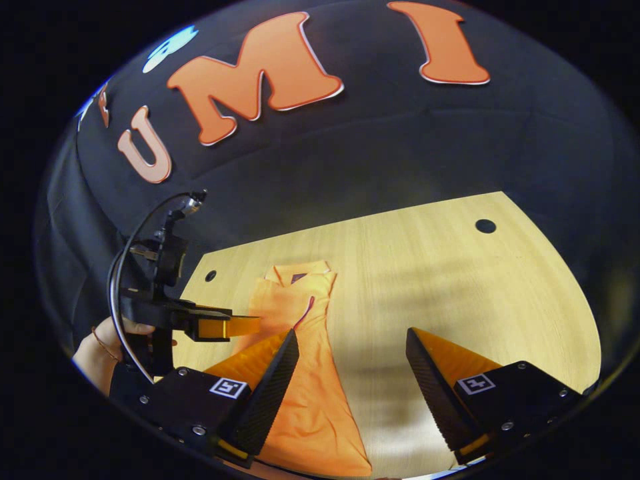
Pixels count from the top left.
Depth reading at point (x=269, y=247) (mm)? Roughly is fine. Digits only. 663
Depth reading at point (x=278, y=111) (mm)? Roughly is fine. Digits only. 359
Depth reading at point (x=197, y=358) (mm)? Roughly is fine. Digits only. 400
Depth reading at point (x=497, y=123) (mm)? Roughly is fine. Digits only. 282
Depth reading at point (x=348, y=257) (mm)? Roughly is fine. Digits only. 503
